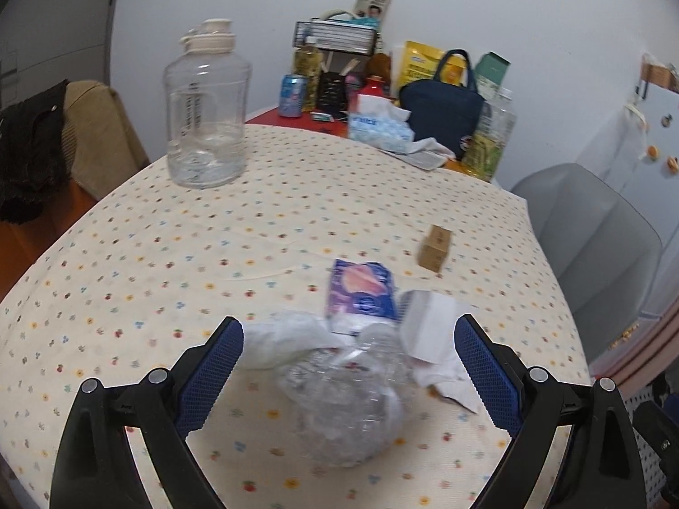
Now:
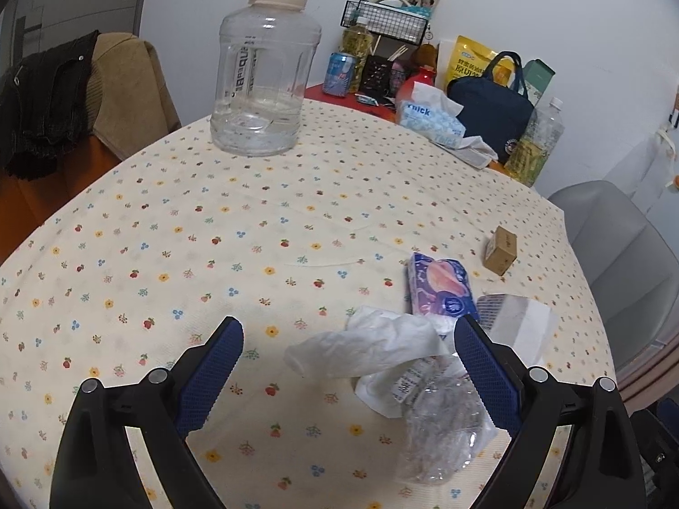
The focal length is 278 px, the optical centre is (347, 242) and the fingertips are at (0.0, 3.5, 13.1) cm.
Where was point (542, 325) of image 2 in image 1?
[448, 316]
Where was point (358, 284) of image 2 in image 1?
[284, 292]
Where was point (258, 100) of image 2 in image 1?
[205, 137]
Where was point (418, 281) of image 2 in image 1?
[332, 285]
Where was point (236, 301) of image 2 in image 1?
[183, 312]
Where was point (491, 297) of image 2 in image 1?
[407, 293]
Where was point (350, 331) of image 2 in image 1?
[250, 327]
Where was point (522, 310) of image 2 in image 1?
[425, 304]
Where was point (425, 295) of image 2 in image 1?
[337, 297]
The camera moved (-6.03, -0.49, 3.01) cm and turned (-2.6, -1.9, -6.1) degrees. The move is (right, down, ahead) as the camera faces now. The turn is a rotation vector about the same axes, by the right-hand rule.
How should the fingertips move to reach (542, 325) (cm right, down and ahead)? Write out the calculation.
In image 1: (448, 316)
Lens distortion: too large to triangulate
Depth ~ 14.7 cm
Right of the camera ~ 13.1 cm
Down from the camera ~ 5.6 cm
Offset = (right, down, depth) - fingertips = (13.1, 5.6, 14.7) - (0.0, 3.5, 13.1) = (13.1, 2.1, 1.6) cm
Is that point where the fingertips would close? no
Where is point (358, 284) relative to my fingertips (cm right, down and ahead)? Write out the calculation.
In image 1: (284, 292)
Lens distortion: small
Without the rotation = (284, 292) rotated by (2.6, 1.9, 6.1) degrees = (290, 272)
Parallax in x = 290 - 358 = -68 px
Pixels from centre = 290 - 347 = -57 px
Depth = (focal length * move right - pixels from centre * move ahead) / parallax = (278 * (-6.03) - (-57) * 3.01) / (-68) = (-1676.34 - (-171.57)) / (-68) = -1504.77 / (-68) = 22.1 cm
Right of the camera = (x - centre x) * depth / focal length = (358 - 347) * 22.1 / 278 = 0.9 cm
Down from the camera = (y - centre y) * depth / focal length = (284 - 242) * 22.1 / 278 = 3.3 cm
Offset = (right, down, depth) - fingertips = (0.9, 3.3, 22.1) - (0.0, 3.5, 13.1) = (0.9, -0.2, 9.0) cm
Is that point where the fingertips would close? no
